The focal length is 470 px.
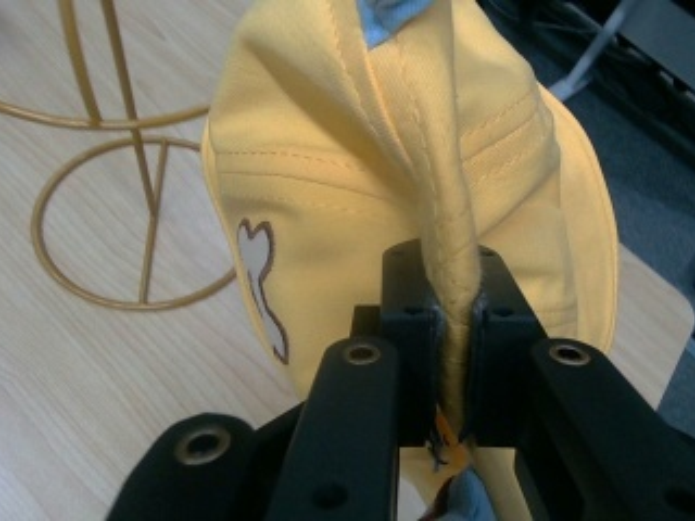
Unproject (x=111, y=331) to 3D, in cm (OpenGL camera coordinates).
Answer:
(-15.8, -4.8, -33.2)

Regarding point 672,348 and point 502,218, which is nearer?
point 502,218

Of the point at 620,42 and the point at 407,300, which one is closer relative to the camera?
the point at 407,300

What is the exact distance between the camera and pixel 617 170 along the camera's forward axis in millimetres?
1429

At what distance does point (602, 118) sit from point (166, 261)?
1.637 m

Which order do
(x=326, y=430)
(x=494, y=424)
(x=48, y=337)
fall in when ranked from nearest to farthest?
1. (x=326, y=430)
2. (x=494, y=424)
3. (x=48, y=337)

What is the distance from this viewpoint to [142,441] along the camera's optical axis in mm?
303

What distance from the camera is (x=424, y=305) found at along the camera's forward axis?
0.081 meters

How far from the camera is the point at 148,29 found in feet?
1.578

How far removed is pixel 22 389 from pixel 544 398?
0.336 metres

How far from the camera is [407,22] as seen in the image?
0.279 ft

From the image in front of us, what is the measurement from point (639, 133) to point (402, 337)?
1.834 metres

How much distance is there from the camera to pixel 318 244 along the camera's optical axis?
0.129 m

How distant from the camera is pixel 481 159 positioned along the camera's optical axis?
4.85 inches

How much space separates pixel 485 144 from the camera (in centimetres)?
12.3

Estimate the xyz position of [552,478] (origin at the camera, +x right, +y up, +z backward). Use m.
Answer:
(0.030, -0.032, -0.066)

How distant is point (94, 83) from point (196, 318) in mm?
244
